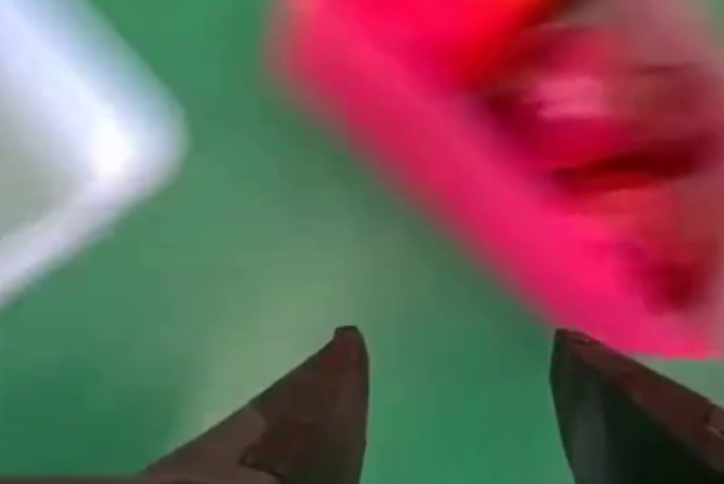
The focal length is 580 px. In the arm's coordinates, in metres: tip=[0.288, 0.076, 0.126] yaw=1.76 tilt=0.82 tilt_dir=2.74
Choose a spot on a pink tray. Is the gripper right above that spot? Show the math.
Pink tray: pixel (426, 132)
Spot straight below the gripper: (256, 395)
Error right in the picture ≈ 0.054 m
Error up in the picture ≈ 0.108 m
Picture right, in the arm's axes = (cos(yaw), sin(yaw)) = (cos(1.76), sin(1.76)) = (-0.188, 0.982)
Picture up, in the arm's axes = (-sin(yaw), cos(yaw)) = (-0.982, -0.188)
Move = error right × picture right + error up × picture up = 0.054 × (-0.188, 0.982) + 0.108 × (-0.982, -0.188) = (-0.116, 0.033) m
New position = tip + move = (0.288, 0.076) + (-0.116, 0.033) = (0.172, 0.109) m
Distance to move = √((-0.116)² + 0.033²) = 0.121 m
Lined up (within 0.02 m)? 0.121 ≥ 0.02, so no
